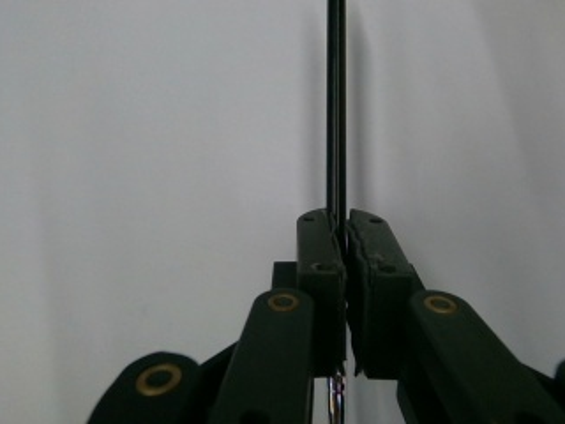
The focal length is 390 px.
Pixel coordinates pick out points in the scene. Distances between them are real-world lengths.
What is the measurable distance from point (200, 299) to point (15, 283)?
0.220 feet

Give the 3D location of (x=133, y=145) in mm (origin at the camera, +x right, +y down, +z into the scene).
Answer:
(-54, -24, 143)

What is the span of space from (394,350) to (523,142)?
0.10 meters

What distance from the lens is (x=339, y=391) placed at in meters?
0.09

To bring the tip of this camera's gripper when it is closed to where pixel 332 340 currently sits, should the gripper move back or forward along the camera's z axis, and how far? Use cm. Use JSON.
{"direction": "back", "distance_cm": 3.6}

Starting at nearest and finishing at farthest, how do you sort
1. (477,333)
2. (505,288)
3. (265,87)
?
(477,333) → (505,288) → (265,87)

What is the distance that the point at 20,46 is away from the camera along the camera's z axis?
0.511ft

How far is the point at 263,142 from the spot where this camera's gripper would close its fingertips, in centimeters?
4.5

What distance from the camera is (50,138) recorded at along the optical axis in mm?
147

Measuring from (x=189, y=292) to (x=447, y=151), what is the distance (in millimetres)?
100

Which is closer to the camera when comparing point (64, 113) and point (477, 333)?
point (477, 333)

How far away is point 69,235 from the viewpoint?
0.14 m

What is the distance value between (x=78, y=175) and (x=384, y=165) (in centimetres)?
11.0

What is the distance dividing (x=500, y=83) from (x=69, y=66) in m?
0.16

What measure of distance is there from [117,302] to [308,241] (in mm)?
80

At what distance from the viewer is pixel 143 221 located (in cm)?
13.7

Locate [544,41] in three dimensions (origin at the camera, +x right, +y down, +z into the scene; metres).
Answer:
(0.095, -0.062, 0.133)

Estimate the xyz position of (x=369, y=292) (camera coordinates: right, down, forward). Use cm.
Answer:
(1.7, 1.5, 7.3)

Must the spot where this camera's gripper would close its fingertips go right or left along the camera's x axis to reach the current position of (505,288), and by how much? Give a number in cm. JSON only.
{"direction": "right", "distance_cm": 5.8}

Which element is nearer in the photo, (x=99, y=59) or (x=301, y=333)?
(x=301, y=333)

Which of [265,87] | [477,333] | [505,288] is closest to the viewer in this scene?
[477,333]

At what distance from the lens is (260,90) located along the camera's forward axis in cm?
14.1

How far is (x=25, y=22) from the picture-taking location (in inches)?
6.20

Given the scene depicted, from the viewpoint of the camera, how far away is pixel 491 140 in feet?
0.42

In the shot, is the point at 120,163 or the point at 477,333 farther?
the point at 120,163

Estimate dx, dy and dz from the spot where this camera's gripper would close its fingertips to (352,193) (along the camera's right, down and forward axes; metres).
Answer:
(0.009, -0.013, 0.016)

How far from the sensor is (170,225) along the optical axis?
13.6 centimetres
